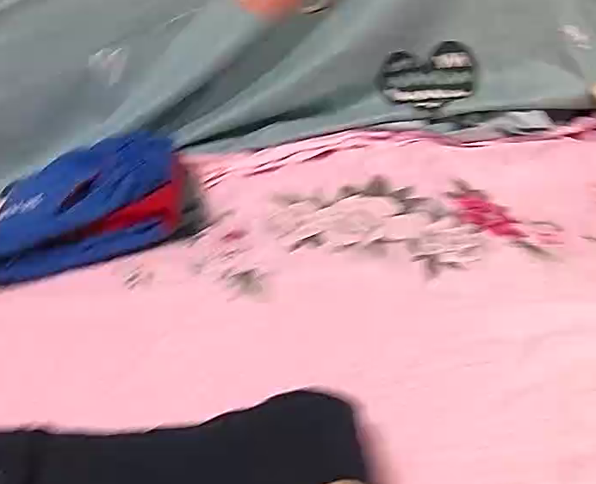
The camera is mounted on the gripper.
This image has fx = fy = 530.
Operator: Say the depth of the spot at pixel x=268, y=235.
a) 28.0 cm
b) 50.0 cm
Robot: b
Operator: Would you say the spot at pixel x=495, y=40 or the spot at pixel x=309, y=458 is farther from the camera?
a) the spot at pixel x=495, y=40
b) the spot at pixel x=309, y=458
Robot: a
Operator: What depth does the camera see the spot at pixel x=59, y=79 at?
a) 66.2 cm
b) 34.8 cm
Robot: a
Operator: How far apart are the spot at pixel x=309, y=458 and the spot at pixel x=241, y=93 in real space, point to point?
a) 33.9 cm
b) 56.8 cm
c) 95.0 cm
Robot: b
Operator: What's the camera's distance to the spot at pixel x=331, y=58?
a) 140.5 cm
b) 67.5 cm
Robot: b
